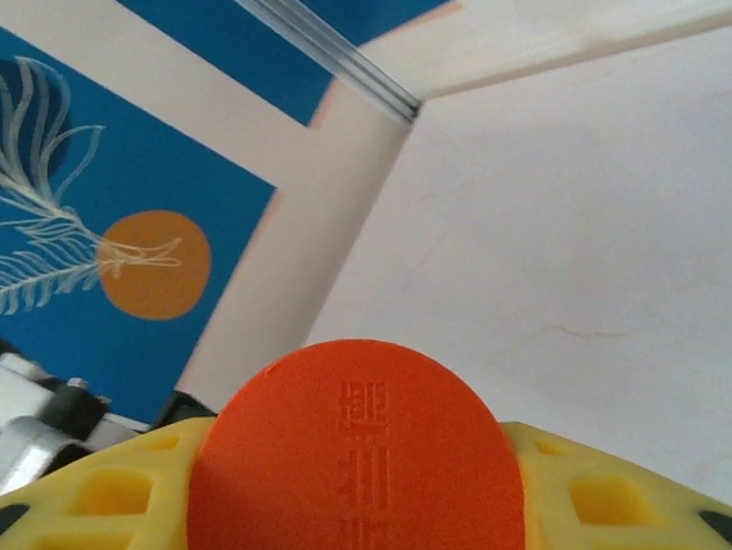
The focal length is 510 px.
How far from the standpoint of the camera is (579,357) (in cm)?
40.1

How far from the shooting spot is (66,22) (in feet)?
2.081

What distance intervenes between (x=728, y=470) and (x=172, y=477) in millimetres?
338

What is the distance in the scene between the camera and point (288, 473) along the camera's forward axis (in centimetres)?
7.2

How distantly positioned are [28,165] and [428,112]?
56.8cm

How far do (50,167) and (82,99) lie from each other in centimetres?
10.0

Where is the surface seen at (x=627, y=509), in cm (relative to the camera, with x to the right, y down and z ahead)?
(3.4, 3.0, 6.6)

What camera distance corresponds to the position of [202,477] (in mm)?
71

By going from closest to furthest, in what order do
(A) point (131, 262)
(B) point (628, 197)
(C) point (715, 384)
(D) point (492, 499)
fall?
(D) point (492, 499), (C) point (715, 384), (B) point (628, 197), (A) point (131, 262)

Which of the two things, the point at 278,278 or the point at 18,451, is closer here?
the point at 18,451

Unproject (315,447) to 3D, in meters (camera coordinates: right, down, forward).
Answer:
(-0.007, 0.025, 0.074)

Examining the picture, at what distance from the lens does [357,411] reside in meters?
0.077

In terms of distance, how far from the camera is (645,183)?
422 millimetres

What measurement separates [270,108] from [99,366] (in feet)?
1.501

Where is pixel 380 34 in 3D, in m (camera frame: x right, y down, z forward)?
(0.021, -0.346, 0.718)

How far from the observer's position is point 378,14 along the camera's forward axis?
26.56 inches

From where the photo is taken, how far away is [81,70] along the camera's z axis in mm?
649

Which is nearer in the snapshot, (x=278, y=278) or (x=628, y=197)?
(x=628, y=197)

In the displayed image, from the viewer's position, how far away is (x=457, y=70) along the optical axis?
70.9 cm

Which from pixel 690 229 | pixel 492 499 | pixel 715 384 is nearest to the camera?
pixel 492 499

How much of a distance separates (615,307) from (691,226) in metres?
0.079

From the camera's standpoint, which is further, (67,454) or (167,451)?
(67,454)

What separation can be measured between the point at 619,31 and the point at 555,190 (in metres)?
0.175
